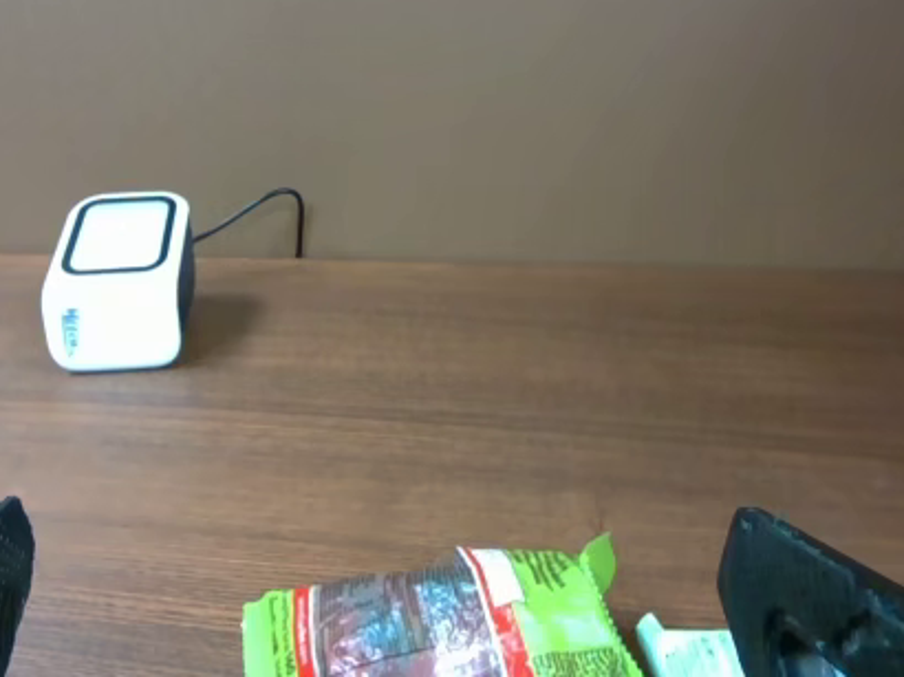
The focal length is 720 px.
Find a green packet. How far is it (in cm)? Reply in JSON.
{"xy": [499, 614], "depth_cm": 24.0}
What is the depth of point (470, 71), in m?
0.56
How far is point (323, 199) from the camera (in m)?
0.62
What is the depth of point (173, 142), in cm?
61.5
